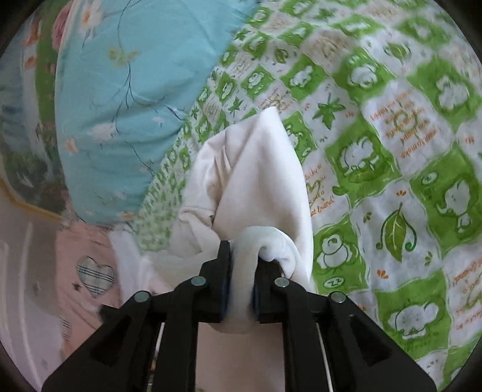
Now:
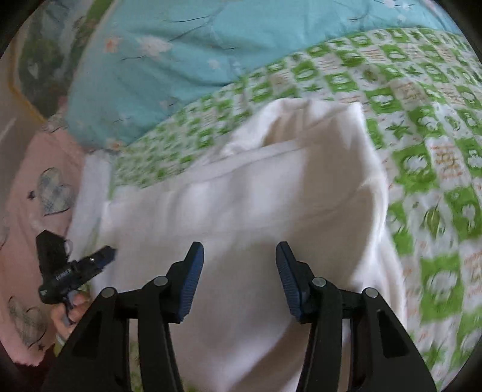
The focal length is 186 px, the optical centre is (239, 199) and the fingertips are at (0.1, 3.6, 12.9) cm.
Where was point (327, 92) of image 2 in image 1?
[248, 103]
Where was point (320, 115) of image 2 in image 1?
[238, 145]
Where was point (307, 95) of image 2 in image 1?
[232, 117]
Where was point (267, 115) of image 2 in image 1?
[204, 162]
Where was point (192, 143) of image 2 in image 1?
[176, 200]
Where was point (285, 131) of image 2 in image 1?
[222, 172]
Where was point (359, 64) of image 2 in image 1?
[266, 47]
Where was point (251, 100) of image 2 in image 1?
[199, 140]
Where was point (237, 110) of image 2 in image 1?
[193, 156]
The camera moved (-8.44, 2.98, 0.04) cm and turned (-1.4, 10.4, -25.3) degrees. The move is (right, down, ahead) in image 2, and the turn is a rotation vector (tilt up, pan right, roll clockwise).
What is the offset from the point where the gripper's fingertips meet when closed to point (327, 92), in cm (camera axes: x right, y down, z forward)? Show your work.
Match in image 1: (248, 103)
Lens distortion: too large to triangulate
Estimated depth ≈ 17.8 cm
Right of the camera ≈ 10.6 cm
Down from the camera ≈ -12.8 cm
From the fingertips = (right, down, depth) - fingertips = (10.6, -12.8, 17.8) - (0.1, 3.6, 12.9) = (10.5, -16.4, 4.9) cm
Between the fingers? no
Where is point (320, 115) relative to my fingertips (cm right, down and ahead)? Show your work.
Match in image 1: (238, 145)
Lens distortion: too large to triangulate
Estimated depth ≈ 15.1 cm
Right of the camera ≈ 7.7 cm
Down from the camera ≈ -7.9 cm
From the fingertips = (right, down, depth) - fingertips = (7.7, -7.9, 15.1) - (0.1, 3.6, 12.9) = (7.6, -11.5, 2.2) cm
Between the fingers? no
